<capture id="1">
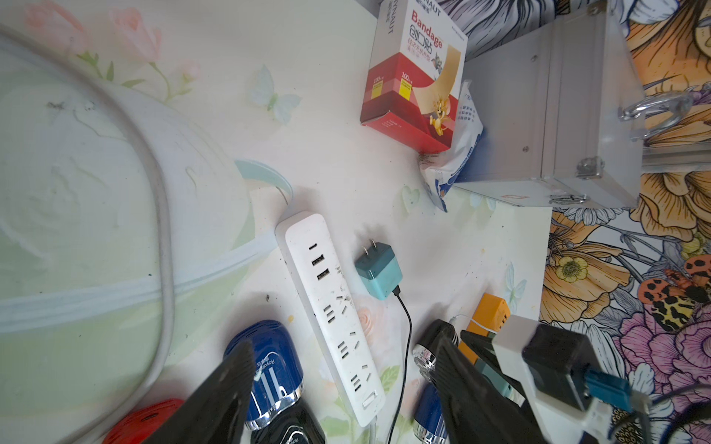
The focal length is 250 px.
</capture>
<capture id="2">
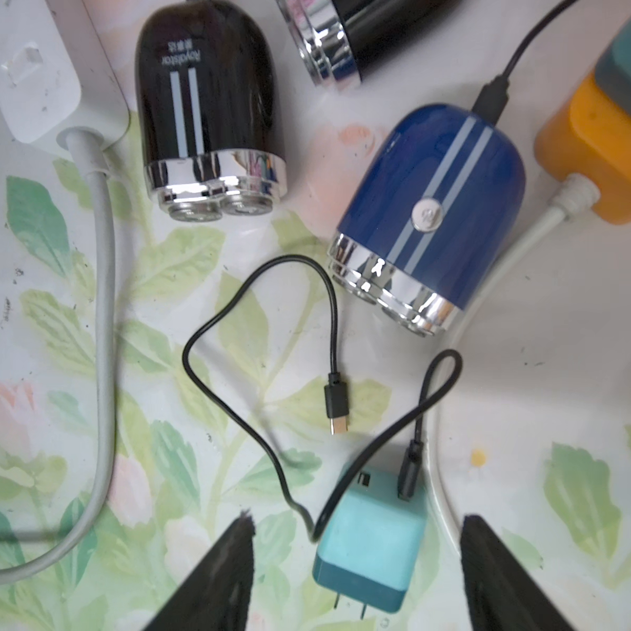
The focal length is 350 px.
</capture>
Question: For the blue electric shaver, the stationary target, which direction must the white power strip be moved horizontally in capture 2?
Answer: Right

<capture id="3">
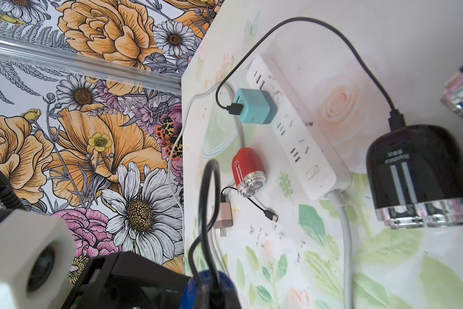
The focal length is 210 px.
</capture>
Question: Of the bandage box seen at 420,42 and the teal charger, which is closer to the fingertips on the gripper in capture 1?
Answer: The teal charger

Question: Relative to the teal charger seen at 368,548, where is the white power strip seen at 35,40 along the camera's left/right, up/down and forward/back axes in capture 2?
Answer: Left 13.5cm / up 19.3cm / back 0.1cm

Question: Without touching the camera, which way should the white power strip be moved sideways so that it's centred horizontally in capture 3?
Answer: Left

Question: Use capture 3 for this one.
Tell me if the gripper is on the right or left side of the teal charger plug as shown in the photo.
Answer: Left

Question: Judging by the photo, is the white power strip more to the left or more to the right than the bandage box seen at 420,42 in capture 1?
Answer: Left

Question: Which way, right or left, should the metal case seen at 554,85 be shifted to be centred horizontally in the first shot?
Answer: Left

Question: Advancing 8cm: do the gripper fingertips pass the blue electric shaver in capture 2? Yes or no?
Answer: Yes

